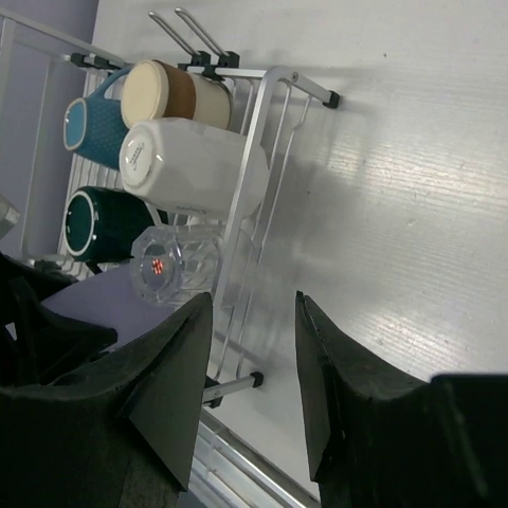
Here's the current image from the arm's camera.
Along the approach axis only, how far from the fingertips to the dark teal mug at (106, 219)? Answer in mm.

roughly 212 mm

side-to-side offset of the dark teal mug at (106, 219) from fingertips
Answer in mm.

159 mm to the left

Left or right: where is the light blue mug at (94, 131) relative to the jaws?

left

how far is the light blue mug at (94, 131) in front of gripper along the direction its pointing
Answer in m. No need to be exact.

roughly 0.26 m

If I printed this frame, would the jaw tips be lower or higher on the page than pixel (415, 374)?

higher

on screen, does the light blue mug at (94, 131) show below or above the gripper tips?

above

